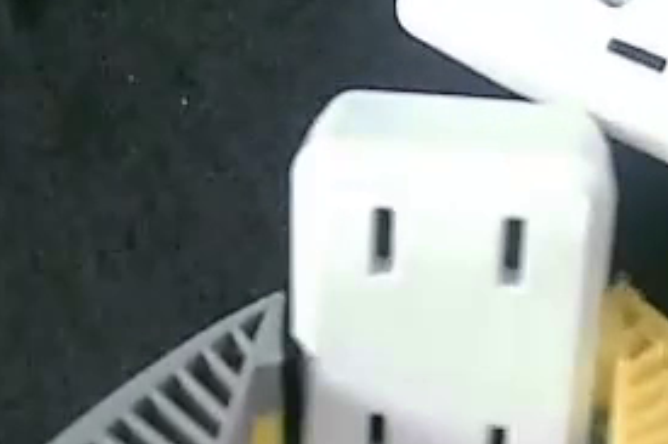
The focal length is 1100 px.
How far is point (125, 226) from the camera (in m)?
0.17
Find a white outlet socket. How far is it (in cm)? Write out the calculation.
Location: (455, 345)
Opposite edges: (289, 339), (596, 362)
Apparent span = sqrt((596 - 289)^2 + (362 - 339)^2) = 308 px
Real span ≈ 3.2 cm
Distance = focal length * real span / apparent span = 1100 * 3.2 / 308 = 11.4 cm
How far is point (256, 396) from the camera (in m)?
0.11
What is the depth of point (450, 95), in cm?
14.9
